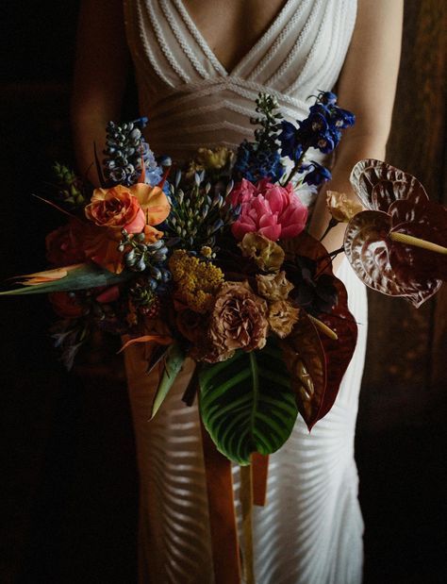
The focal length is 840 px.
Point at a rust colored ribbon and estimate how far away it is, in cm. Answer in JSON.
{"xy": [259, 477], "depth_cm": 126.1}
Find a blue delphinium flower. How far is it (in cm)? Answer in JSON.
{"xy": [262, 146], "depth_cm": 110.2}
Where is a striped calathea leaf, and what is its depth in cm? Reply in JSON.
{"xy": [248, 403], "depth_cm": 108.8}
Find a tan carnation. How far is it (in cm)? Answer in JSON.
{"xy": [238, 319], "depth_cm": 96.1}
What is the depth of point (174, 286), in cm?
103.0
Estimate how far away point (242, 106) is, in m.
1.34
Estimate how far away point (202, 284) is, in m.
0.99
